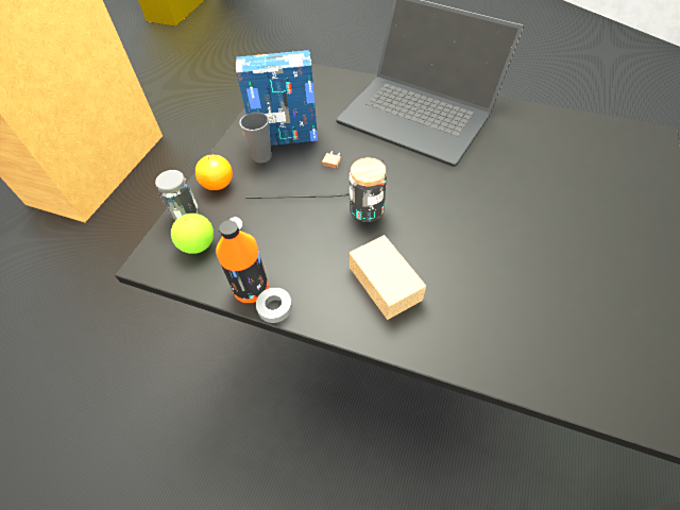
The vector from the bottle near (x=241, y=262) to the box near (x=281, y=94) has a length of 18.0 inches.
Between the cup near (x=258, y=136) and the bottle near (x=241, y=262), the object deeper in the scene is the cup.
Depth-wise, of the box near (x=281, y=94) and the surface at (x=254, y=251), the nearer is the surface at (x=254, y=251).
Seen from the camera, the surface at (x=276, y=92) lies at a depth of 38.6 inches.
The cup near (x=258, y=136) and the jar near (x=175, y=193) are 9.1 inches apart.
